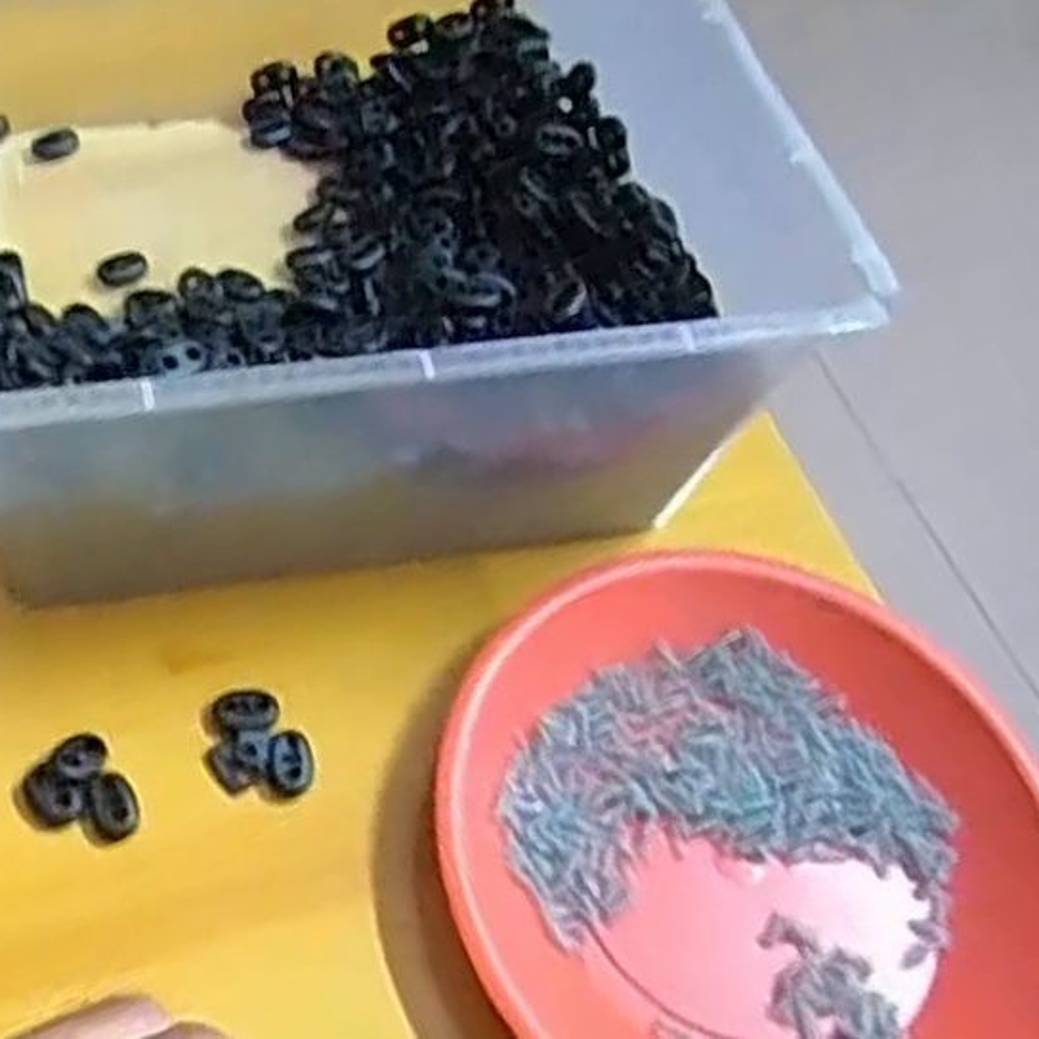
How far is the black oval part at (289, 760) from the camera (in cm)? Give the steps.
Edge pixels: (290, 728), (290, 801)
Physical size ≈ 2.3 cm
Size in pixels = 801 − 728 = 73 px
Focal length ≈ 1370 px
Distance from the camera = focal length × physical size / size in pixels = 1370 × 2.3 / 73 = 43.2 cm
